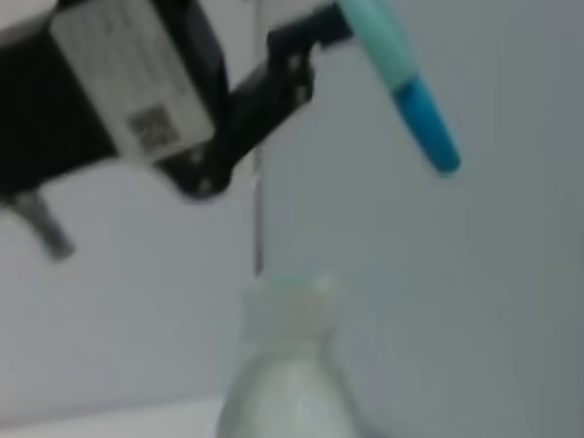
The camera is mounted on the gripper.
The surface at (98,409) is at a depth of 891 millimetres.
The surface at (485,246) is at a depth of 684 millimetres.
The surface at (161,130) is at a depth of 358 millimetres.
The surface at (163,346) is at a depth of 912 millimetres.
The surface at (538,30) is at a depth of 631 millimetres.
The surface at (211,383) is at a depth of 937 millimetres.
